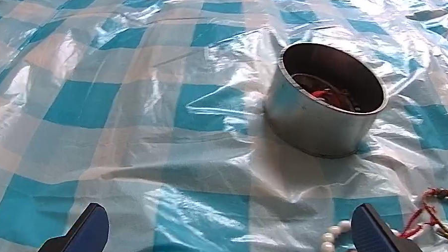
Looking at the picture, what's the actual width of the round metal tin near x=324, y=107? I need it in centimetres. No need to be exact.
9 cm, roughly.
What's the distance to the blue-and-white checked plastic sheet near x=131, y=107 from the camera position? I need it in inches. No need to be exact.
The depth is 9 in.
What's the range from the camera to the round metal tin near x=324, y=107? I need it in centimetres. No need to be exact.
Estimated at 21 cm.
